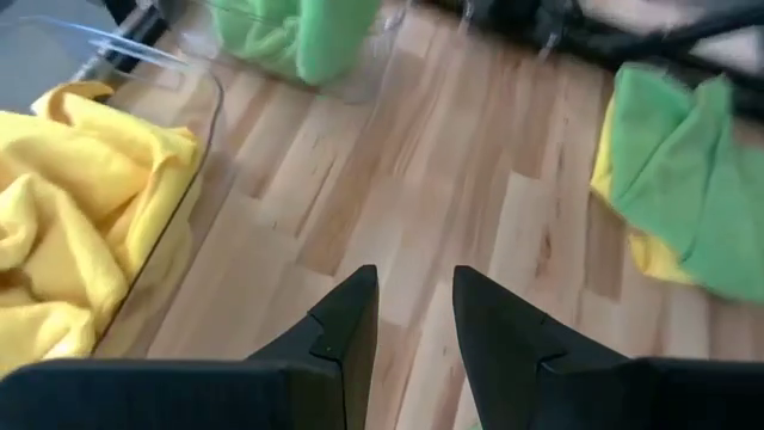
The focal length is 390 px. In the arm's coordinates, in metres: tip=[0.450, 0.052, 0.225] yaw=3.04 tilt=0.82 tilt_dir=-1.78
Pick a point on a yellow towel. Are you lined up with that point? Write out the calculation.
Yellow towel: pixel (99, 167)
Where the gripper would land if lowered straight down: (365, 369)
Gap right in the image: about -0.183 m
Gap up in the image: about 0.108 m
Image right, in the arm's axes = (cos(yaw), sin(yaw)) = (cos(3.04), sin(3.04)) = (-0.995, 0.101)
Image up, in the arm's axes = (-sin(yaw), cos(yaw)) = (-0.101, -0.995)
Move = gap right * image right + gap up * image up = -0.183 * (-0.995, 0.101) + 0.108 * (-0.101, -0.995) = (0.171, -0.126) m
New position = tip + move = (0.450, 0.052) + (0.171, -0.126) = (0.621, -0.074) m
Length of the move = sqrt(0.171^2 + (-0.126)^2) = 0.212 m
Lined up (within 0.02 m)? 0.212 >= 0.02, so no
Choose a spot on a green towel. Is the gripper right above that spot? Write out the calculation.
Green towel: pixel (301, 36)
Where the gripper would land if lowered straight down: (365, 369)
Gap right in the image: about -0.073 m
Gap up in the image: about 0.285 m
Image right, in the arm's axes = (cos(yaw), sin(yaw)) = (cos(3.04), sin(3.04)) = (-0.995, 0.101)
Image up, in the arm's axes = (-sin(yaw), cos(yaw)) = (-0.101, -0.995)
Move = gap right * image right + gap up * image up = -0.073 * (-0.995, 0.101) + 0.285 * (-0.101, -0.995) = (0.044, -0.291) m
New position = tip + move = (0.450, 0.052) + (0.044, -0.291) = (0.494, -0.239) m
Length of the move = sqrt(0.044^2 + (-0.291)^2) = 0.294 m
Lined up (within 0.02 m)? 0.294 >= 0.02, so no
